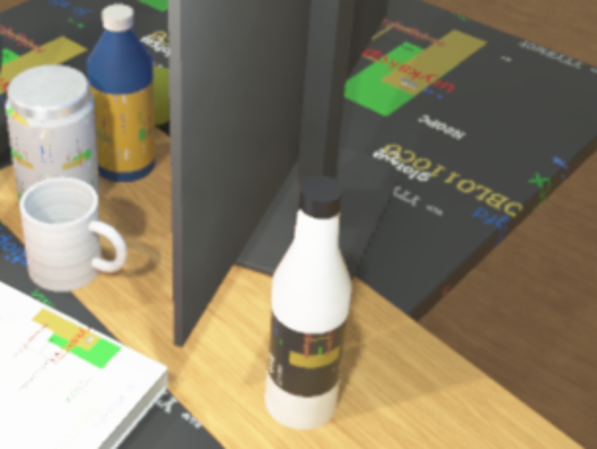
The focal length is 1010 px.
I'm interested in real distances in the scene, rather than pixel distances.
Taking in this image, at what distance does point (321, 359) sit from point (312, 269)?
0.087 meters

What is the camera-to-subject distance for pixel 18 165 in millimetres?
999

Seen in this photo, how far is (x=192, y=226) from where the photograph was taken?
75.0cm

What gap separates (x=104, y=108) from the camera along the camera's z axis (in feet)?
3.376

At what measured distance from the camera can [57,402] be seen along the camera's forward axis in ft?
2.715

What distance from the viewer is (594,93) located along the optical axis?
4.206 ft

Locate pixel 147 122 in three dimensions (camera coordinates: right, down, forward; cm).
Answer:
(-15.8, -10.7, 105.8)

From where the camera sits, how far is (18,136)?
96.9cm

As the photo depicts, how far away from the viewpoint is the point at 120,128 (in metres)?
1.042

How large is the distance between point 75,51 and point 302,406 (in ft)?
2.126

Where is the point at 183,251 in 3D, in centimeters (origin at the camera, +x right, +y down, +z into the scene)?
(-8.5, 2.0, 74.4)

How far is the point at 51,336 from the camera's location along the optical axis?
2.891ft

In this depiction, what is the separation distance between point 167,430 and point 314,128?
0.313 metres
